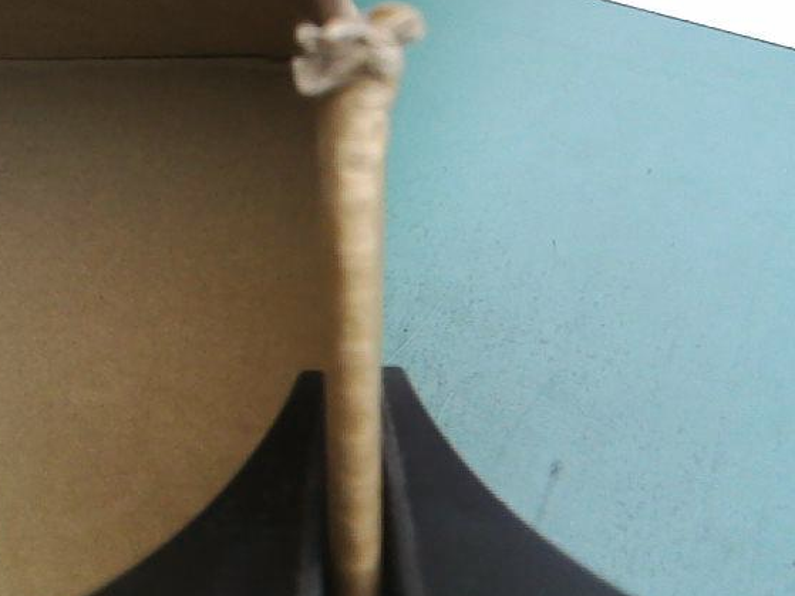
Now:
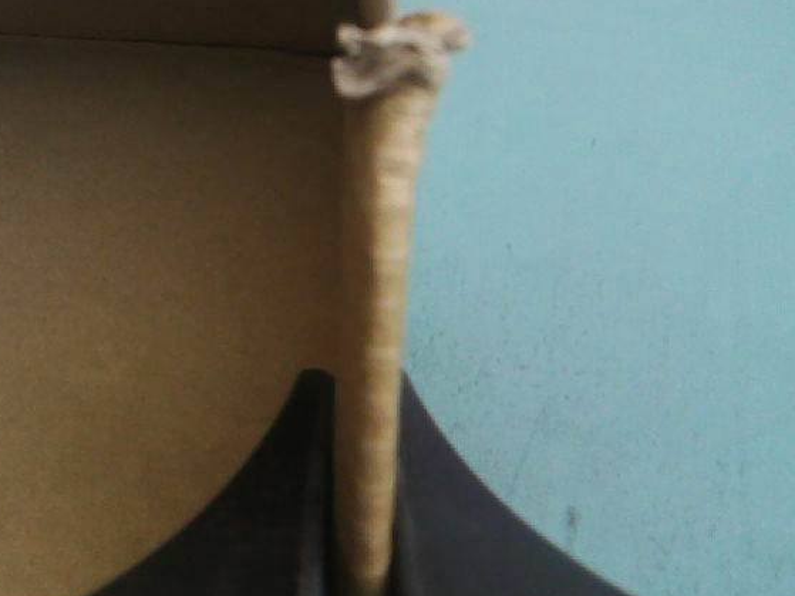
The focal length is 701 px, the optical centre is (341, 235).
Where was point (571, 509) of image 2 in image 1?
[556, 463]
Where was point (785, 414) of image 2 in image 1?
[765, 431]
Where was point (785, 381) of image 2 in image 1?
[772, 405]
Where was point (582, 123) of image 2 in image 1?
[638, 159]
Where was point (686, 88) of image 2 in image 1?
[739, 148]
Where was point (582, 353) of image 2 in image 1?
[594, 343]
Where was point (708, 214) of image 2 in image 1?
[735, 254]
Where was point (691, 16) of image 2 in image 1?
[759, 89]
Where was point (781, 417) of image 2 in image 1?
[760, 433]
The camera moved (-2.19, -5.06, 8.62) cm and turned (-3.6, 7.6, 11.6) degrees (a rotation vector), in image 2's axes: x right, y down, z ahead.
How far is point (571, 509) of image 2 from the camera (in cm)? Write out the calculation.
In image 1: (556, 463)
Lens distortion: small
Corrected for the turn = (556, 463) rotated by (3.6, -7.6, -11.6) degrees = (490, 373)
Shift in y = 373 - 509 = -136 px
Pixels from centre = 373 - 235 = 138 px
Depth = (focal length · move down - pixels from centre · move ahead) / shift = (701 · (-5.06) - 138 · 8.62) / (-136) = (-3547.06 - 1189.56) / (-136) = -4736.62 / (-136) = 34.8 cm
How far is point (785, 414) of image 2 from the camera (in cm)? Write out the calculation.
In image 1: (765, 431)
Lens distortion: small
Corrected for the turn = (765, 431) rotated by (3.6, -7.6, -11.6) degrees = (667, 300)
Shift in x = 667 - 785 = -118 px
Pixels from centre = 667 - 341 = 326 px
Depth = (focal length · move right - pixels from centre · move ahead) / shift = (701 · (-2.19) - 326 · 8.62) / (-118) = (-1535.19 - 2810.12) / (-118) = -4345.31 / (-118) = 36.8 cm
